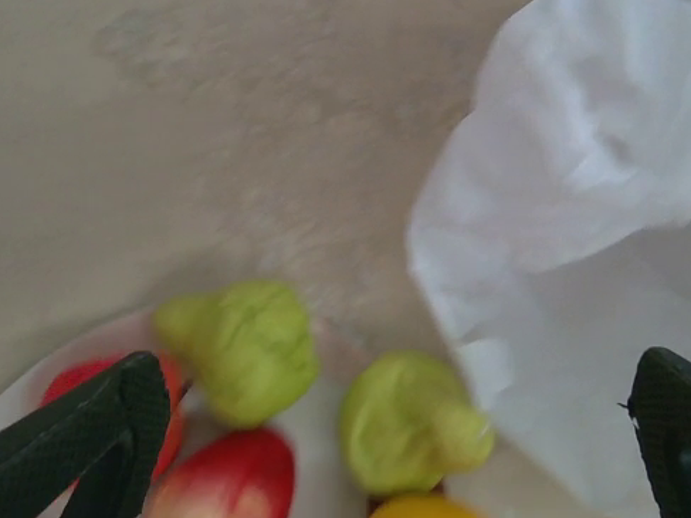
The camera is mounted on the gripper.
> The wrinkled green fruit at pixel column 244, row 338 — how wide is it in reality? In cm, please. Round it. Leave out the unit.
6
